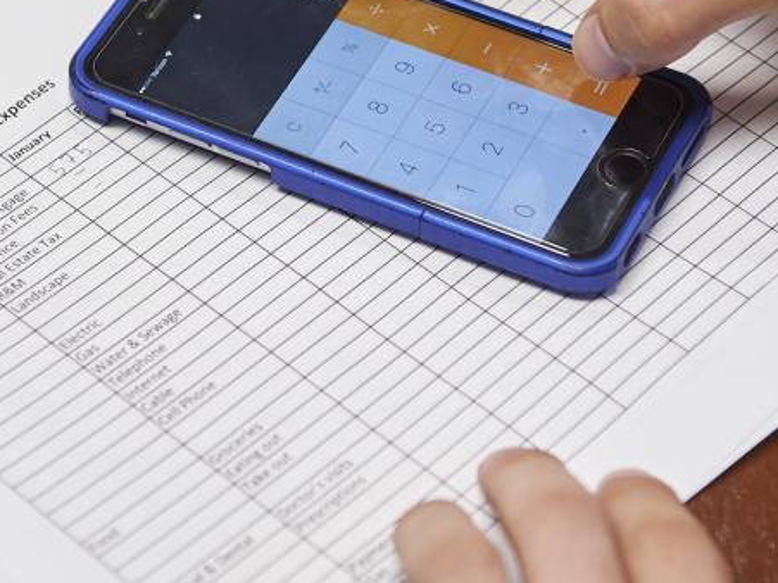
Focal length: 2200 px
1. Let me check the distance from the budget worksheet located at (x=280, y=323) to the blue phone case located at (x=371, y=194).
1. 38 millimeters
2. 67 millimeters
1
